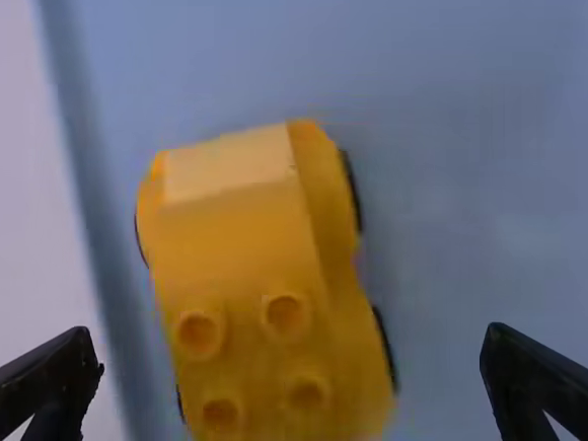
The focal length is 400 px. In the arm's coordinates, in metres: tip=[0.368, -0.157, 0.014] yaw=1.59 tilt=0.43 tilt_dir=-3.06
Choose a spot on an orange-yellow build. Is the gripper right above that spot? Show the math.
Orange-yellow build: pixel (247, 223)
Going straight down, the gripper lands at: (289, 348)
Offset right in the image ≈ -0.008 m
Offset up in the image ≈ 0.030 m
Image right, in the arm's axes = (cos(yaw), sin(yaw)) = (cos(1.59), sin(1.59)) = (-0.019, 1.000)
Image up, in the arm's axes = (-sin(yaw), cos(yaw)) = (-1.000, -0.019)
Move = offset right × image right + offset up × image up = -0.008 × (-0.019, 1.000) + 0.030 × (-1.000, -0.019) = (-0.030, -0.009) m
Target = tip + move = (0.368, -0.157) + (-0.030, -0.009) = (0.338, -0.166) m
Length of the move = √((-0.030)² + (-0.009)²) = 0.031 m
Lined up (within 0.02 m)? 0.031 ≥ 0.02, so no
